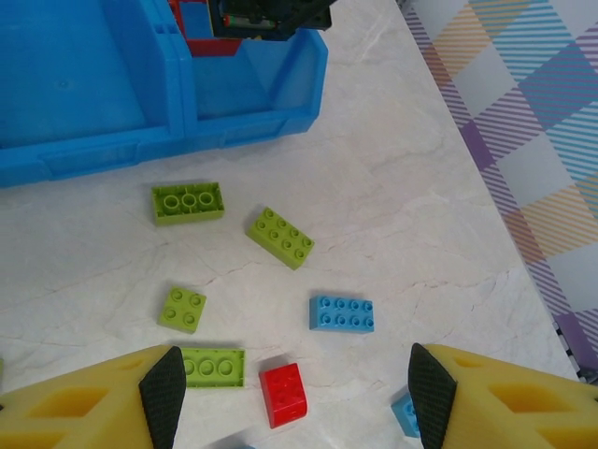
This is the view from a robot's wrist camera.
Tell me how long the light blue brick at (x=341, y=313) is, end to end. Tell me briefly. 0.067 metres.
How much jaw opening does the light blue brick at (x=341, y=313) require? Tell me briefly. Just about 0.033 metres.
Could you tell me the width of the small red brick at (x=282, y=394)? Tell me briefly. About 0.035 metres.
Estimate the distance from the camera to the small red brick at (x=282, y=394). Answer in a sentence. That's 0.311 metres.
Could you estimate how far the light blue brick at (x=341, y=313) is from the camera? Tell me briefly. Around 0.362 metres.
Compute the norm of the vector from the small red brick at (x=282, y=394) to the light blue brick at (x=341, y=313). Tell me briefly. Just about 0.095 metres.
